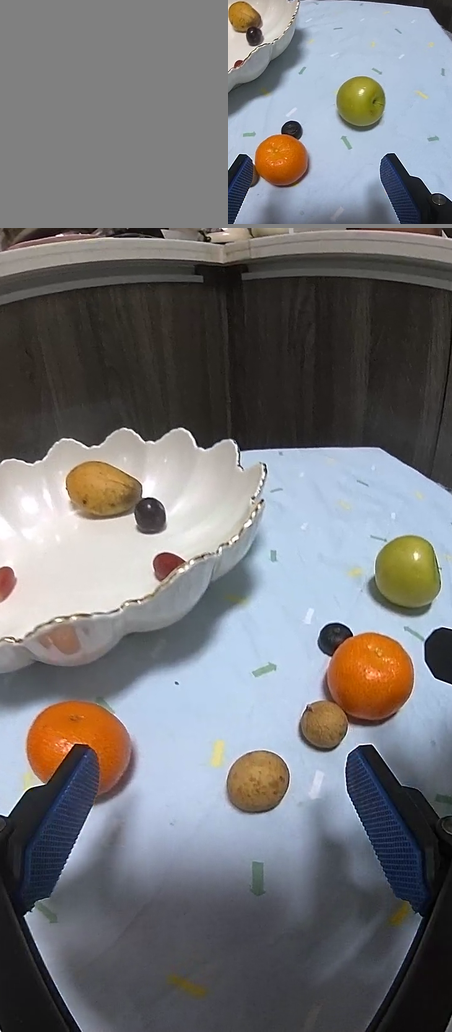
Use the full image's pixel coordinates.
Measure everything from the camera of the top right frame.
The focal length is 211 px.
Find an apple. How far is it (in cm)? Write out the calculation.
Position in the image: (360, 101)
Edges: (360, 75), (360, 126)
Size in pixels = 126 - 75 = 51 px
Actual size ≈ 4.7 cm
Distance from the camera = focal length * actual size / size in pixels = 211 * 4.7 / 51 = 19.4 cm
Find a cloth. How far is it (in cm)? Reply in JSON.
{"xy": [416, 56], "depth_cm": 27.4}
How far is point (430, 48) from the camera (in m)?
0.282
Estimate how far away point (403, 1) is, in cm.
46.3
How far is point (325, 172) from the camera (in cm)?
18.1
